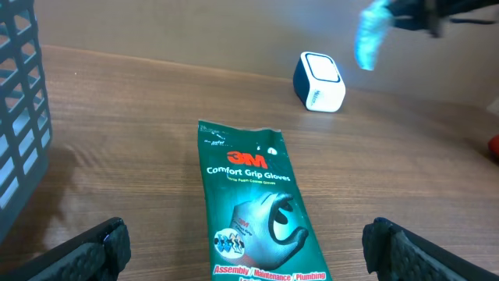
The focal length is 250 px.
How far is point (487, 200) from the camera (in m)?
0.45
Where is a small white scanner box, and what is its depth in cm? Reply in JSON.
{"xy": [317, 81], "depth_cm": 52.5}
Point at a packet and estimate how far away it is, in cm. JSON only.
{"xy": [262, 239], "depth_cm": 25.4}
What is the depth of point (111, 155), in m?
0.33
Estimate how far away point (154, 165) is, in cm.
33.0
